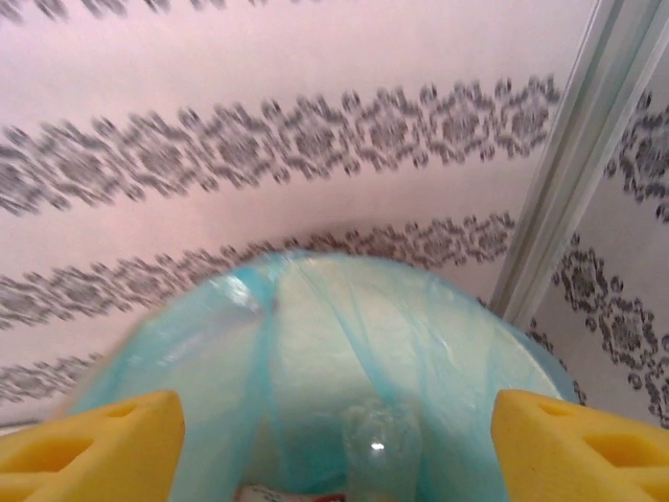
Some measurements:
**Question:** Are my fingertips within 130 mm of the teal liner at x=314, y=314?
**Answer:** No.

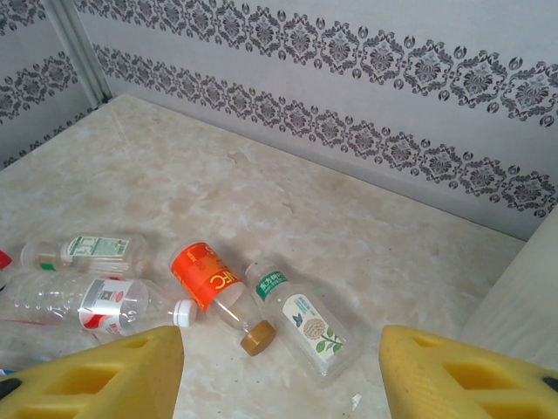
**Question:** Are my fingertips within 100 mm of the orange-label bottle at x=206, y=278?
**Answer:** No.

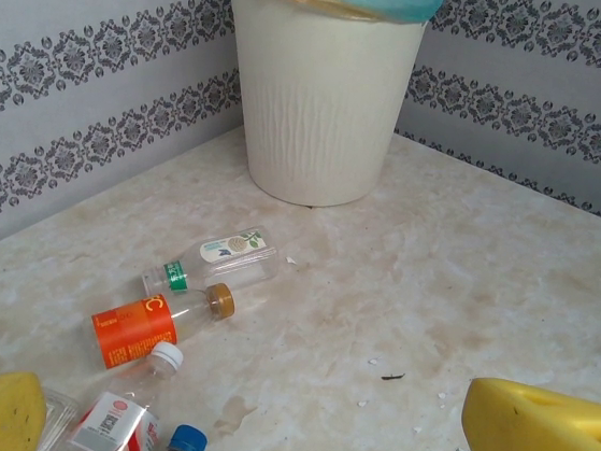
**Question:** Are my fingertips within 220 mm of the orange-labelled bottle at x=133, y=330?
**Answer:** No.

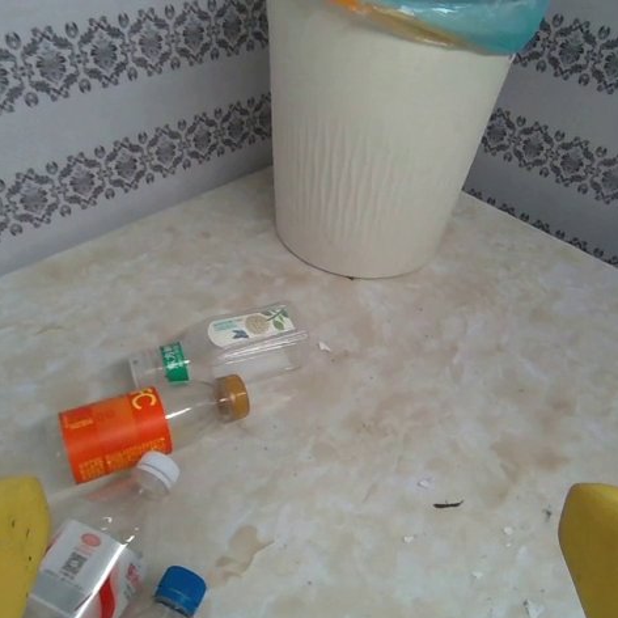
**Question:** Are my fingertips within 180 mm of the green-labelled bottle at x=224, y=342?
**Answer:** No.

